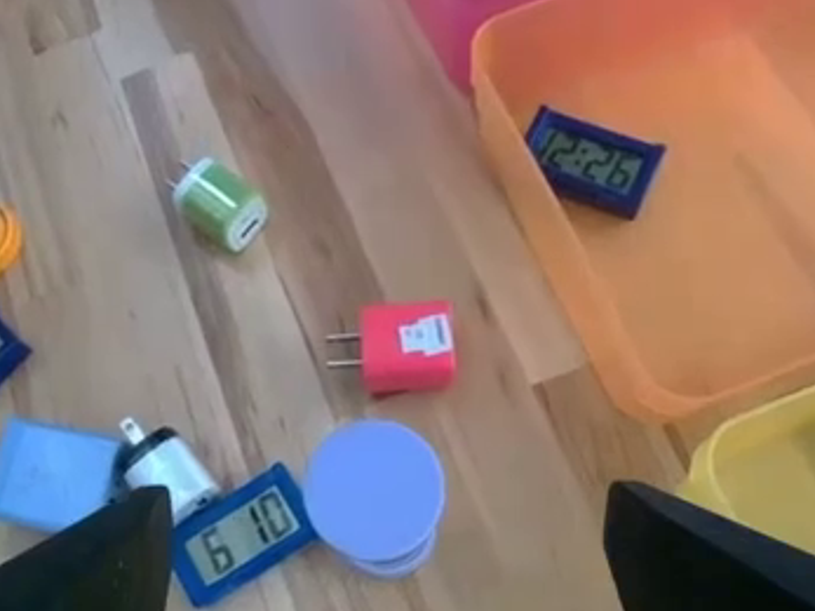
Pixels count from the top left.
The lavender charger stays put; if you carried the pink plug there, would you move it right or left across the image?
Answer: left
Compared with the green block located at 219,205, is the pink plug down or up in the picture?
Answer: down
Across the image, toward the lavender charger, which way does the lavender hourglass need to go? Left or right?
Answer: left
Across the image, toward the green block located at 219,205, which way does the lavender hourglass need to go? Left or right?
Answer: left
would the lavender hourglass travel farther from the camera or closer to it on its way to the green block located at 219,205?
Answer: farther
